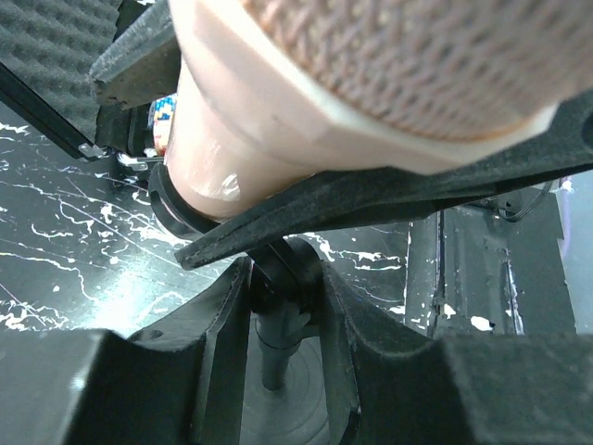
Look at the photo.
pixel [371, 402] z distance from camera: 56 millimeters
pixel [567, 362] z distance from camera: 33 millimeters
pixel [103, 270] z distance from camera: 310 millimeters
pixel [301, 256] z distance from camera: 124 millimeters
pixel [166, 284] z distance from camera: 308 millimeters
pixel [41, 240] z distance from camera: 320 millimeters
